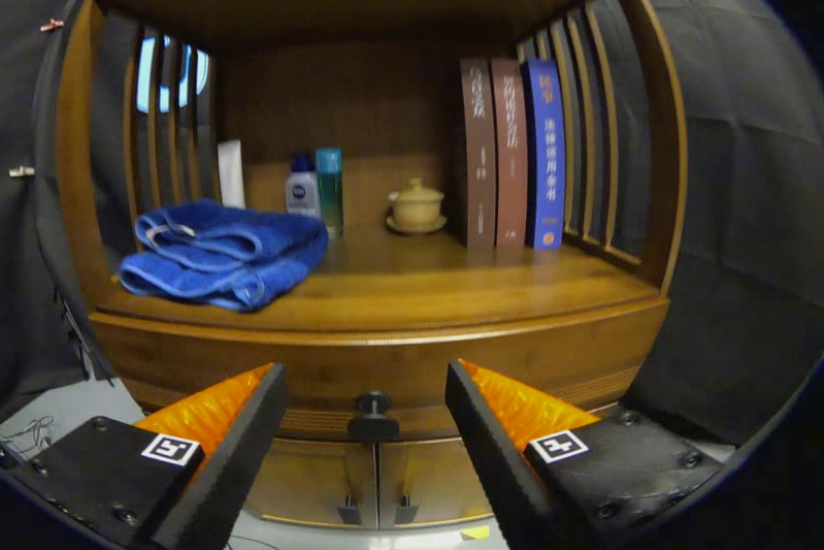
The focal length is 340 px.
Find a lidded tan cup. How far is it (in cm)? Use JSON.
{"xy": [418, 206], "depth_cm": 45.9}
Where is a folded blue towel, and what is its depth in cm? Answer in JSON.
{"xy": [220, 254], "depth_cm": 28.9}
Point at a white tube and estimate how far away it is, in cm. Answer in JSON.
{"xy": [231, 172], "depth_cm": 48.0}
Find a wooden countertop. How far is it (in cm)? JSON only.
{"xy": [442, 280], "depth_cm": 31.3}
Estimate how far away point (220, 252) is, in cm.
29.0
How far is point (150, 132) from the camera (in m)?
0.343
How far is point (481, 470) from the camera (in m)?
0.081
